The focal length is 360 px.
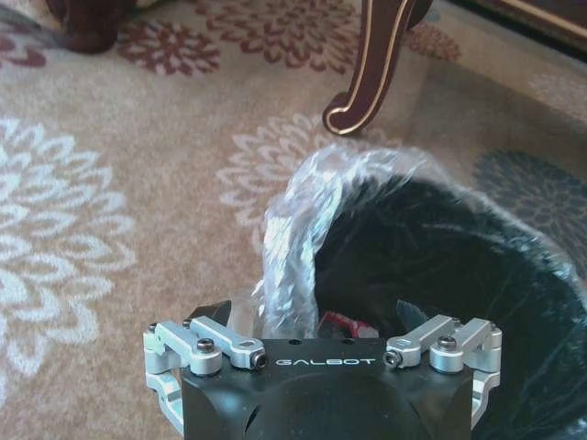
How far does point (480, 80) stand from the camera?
1.113 metres

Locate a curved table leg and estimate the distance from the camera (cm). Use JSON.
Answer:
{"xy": [376, 65], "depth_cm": 62.4}

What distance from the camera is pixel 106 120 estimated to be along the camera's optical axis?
0.602 meters

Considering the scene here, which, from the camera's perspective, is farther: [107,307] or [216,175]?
[216,175]

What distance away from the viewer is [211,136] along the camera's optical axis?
25.39 inches

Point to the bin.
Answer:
[441, 267]

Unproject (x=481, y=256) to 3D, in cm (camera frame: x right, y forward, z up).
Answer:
(15.4, 29.5, -2.6)

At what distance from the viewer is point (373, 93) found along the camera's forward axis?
0.660m

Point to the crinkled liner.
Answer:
[294,239]

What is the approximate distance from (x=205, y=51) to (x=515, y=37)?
135.1 cm

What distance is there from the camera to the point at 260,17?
985 mm

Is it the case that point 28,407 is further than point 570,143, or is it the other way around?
point 570,143

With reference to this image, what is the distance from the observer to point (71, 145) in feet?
1.809

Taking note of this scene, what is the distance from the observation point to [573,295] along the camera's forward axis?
9.78 inches

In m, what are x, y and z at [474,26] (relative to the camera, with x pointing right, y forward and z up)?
(0.723, 1.435, 0.797)

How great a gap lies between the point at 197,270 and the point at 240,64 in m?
0.540

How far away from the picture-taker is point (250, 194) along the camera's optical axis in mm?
584

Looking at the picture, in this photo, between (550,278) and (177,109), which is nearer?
(550,278)

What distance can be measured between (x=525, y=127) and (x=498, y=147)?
0.619 ft

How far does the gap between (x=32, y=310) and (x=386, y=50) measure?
62.5 cm
